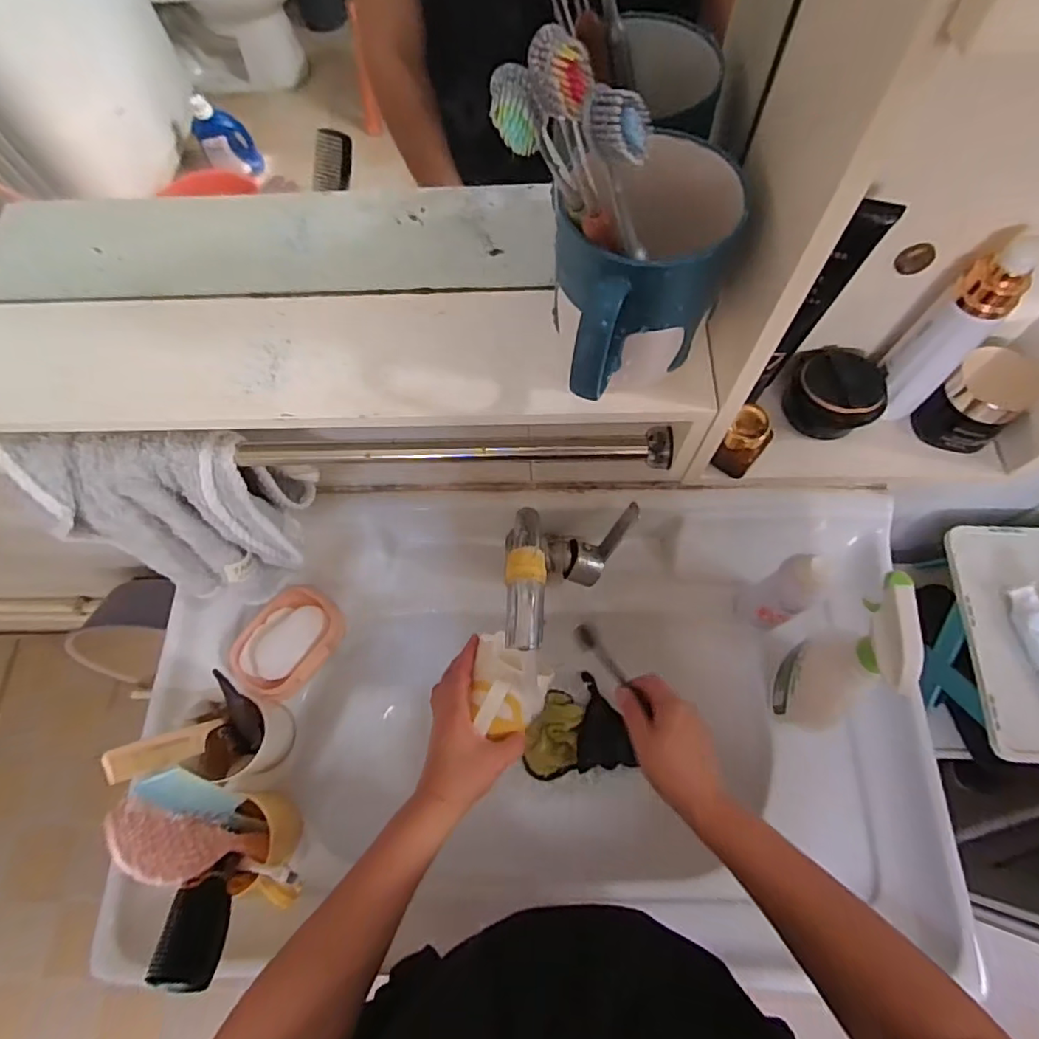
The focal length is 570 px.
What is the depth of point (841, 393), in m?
0.387
